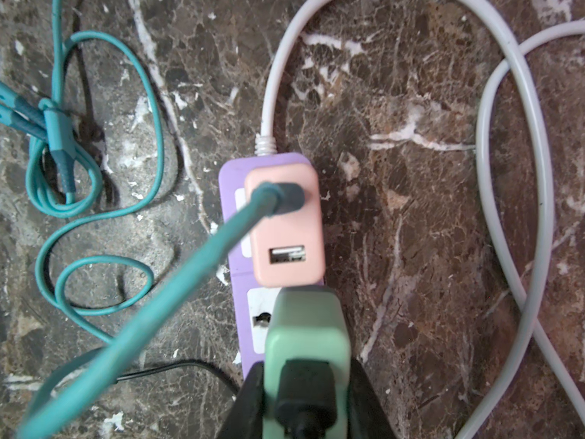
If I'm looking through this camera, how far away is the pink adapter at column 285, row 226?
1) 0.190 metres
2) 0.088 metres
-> 2
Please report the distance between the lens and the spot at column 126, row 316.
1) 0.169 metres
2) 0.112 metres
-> 1
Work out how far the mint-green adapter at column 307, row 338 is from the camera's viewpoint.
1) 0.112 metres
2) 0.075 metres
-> 2
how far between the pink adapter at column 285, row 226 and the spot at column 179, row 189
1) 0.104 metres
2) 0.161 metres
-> 1
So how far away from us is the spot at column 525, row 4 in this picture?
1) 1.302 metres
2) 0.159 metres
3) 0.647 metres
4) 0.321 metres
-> 2
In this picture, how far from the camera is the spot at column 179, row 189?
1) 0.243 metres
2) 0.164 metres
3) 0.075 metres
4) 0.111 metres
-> 2
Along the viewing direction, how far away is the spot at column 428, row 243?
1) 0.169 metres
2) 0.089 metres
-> 1
